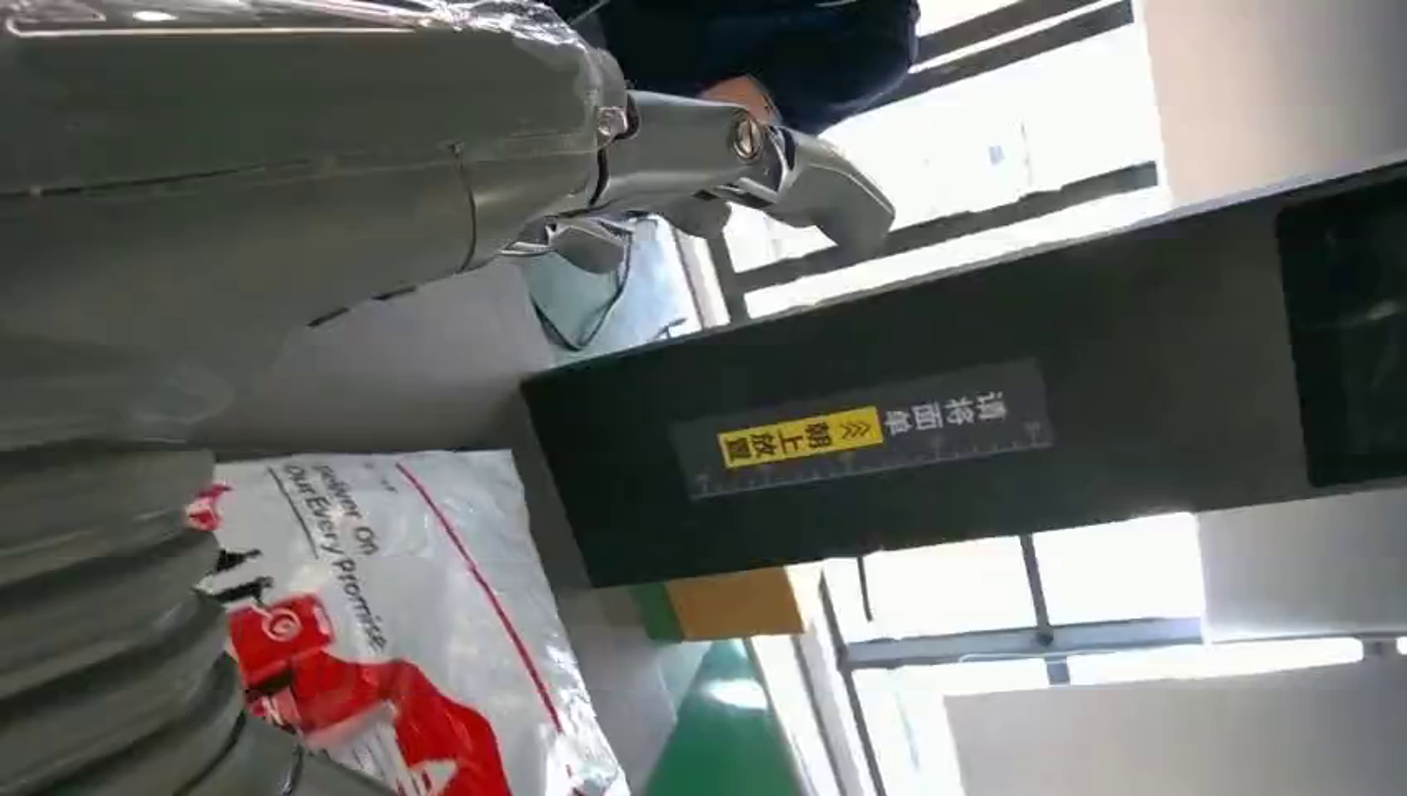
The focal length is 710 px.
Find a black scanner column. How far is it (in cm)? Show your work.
Position in the image: (929, 438)
Opposite edges: (963, 270), (1025, 533)
Apparent span = √((1025 - 963)² + (533 - 270)²) = 270 px
True span ≈ 14.8 cm
Distance from the camera = focal length × true span / apparent span = 710 × 14.8 / 270 = 38.9 cm
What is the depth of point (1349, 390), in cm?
32.1
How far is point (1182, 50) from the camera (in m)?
1.837
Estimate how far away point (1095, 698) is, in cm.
276.5
